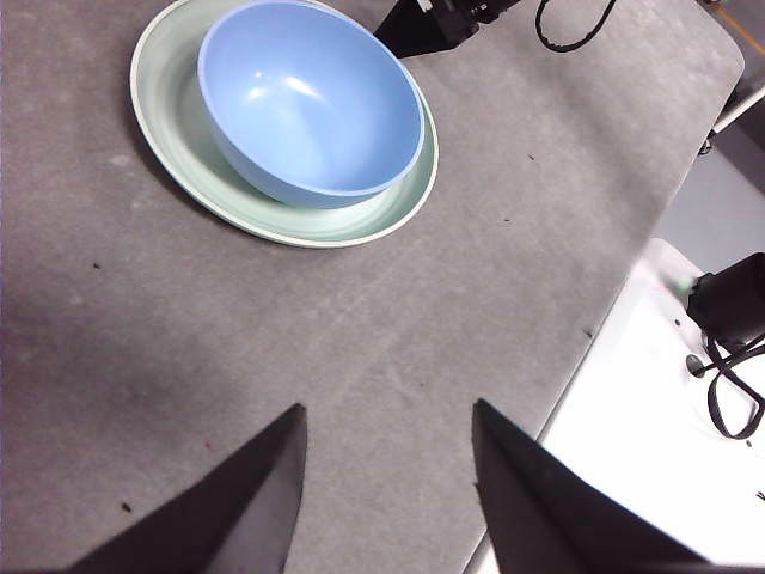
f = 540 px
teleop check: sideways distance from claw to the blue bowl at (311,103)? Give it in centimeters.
Left by 5.8 centimetres.
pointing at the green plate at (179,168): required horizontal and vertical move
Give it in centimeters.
Left by 12.2 centimetres; up by 2.6 centimetres.
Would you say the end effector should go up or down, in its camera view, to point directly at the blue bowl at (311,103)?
Up.
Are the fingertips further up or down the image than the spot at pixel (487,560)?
Up.
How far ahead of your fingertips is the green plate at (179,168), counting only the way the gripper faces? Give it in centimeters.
~21.1 centimetres.
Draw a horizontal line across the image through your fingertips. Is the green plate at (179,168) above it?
Yes.
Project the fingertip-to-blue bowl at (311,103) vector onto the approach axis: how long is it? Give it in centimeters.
~30.6 centimetres.
